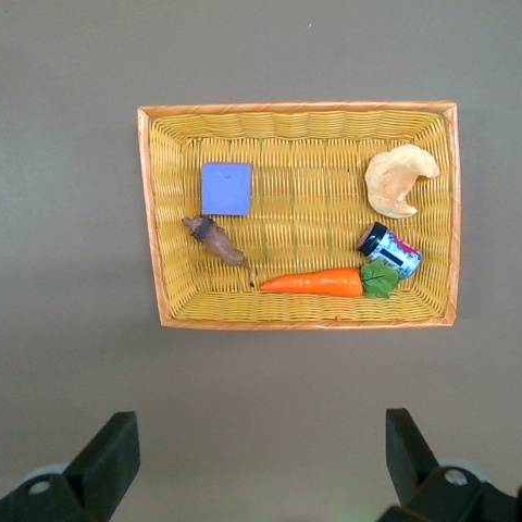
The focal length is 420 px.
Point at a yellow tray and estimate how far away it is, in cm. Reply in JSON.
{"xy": [309, 151], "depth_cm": 57.5}
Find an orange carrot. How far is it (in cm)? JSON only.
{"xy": [336, 282], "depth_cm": 57.6}
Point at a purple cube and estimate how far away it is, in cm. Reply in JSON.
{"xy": [225, 179], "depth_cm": 52.8}
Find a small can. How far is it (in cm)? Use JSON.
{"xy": [380, 244], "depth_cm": 55.3}
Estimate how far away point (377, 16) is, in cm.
54.9
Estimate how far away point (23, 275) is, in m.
0.615
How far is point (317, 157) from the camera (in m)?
0.576
